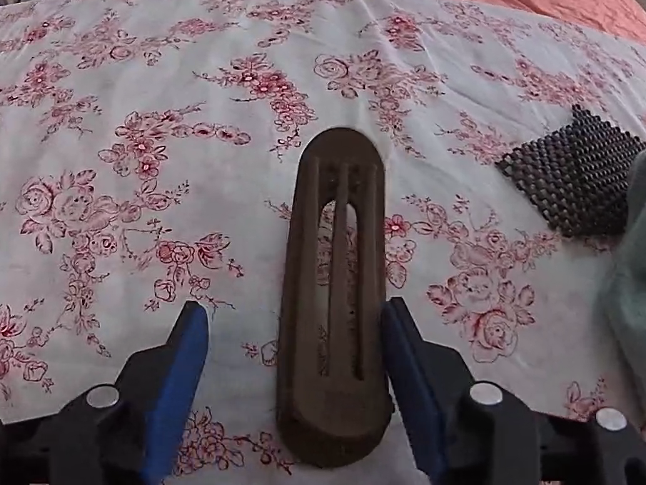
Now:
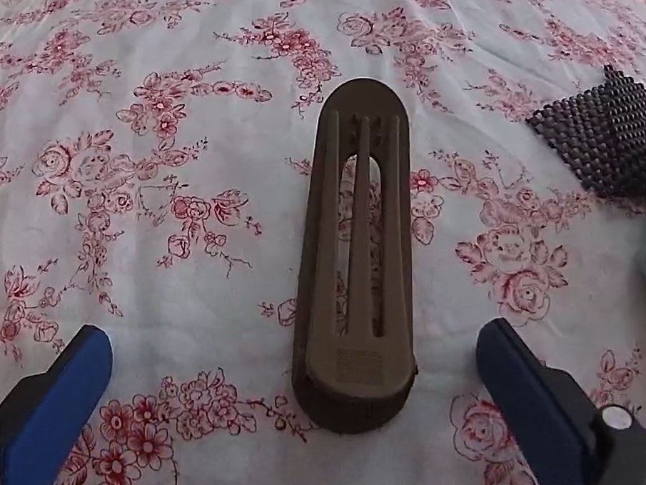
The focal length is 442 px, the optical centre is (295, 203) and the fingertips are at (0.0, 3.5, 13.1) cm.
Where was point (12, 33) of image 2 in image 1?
out of view
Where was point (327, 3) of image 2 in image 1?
[304, 44]
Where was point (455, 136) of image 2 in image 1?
[427, 181]
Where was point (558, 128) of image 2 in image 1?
[526, 170]
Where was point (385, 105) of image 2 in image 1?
[362, 153]
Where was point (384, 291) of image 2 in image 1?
[362, 334]
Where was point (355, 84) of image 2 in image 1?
[333, 133]
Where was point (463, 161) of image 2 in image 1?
[435, 206]
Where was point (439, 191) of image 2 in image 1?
[411, 235]
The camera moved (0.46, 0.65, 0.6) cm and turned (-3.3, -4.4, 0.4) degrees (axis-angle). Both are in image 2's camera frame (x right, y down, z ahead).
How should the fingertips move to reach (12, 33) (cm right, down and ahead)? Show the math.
Match in image 1: out of view, so can't triangulate
Depth ≈ 21.7 cm
Right of the camera ≈ -17.5 cm
Down from the camera ≈ -10.5 cm
From the fingertips = (right, down, depth) − fingertips = (-17.5, -10.5, 21.7) − (0.0, 3.5, 13.1) = (-17.5, -14.0, 8.6) cm
Between the fingers? no
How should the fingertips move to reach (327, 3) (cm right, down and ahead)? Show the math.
Match in image 1: (304, 44)
Lens distortion: too large to triangulate
Depth ≈ 21.4 cm
Right of the camera ≈ 1.7 cm
Down from the camera ≈ -10.4 cm
From the fingertips = (right, down, depth) − fingertips = (1.7, -10.4, 21.4) − (0.0, 3.5, 13.1) = (1.7, -13.9, 8.3) cm
Between the fingers? no
